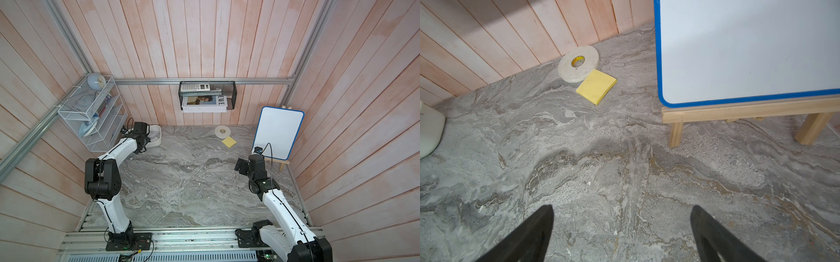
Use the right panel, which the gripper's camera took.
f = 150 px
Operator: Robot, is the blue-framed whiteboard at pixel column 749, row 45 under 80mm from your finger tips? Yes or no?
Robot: no
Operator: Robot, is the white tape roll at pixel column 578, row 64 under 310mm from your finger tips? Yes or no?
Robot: no
